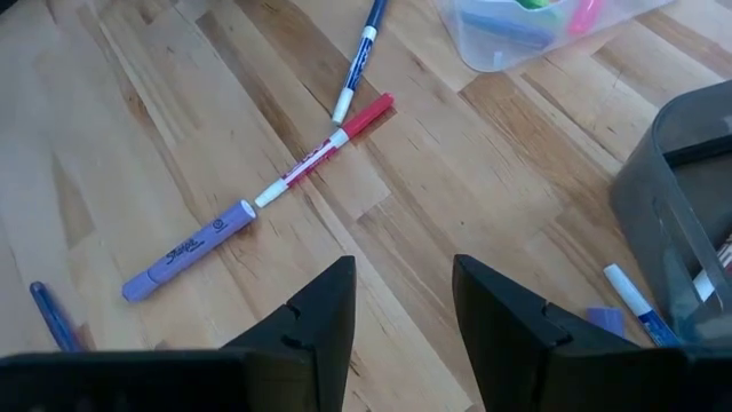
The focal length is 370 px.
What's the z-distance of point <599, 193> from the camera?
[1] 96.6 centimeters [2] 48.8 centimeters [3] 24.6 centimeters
[3]
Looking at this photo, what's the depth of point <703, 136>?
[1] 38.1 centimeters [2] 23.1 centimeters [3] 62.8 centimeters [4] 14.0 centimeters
[2]
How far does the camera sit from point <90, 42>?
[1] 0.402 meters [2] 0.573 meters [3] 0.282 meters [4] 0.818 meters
[1]
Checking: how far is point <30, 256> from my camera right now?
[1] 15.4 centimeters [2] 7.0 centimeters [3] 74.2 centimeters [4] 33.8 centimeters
[4]
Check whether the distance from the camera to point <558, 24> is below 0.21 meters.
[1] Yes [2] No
[2]
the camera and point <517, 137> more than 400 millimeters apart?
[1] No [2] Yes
[1]
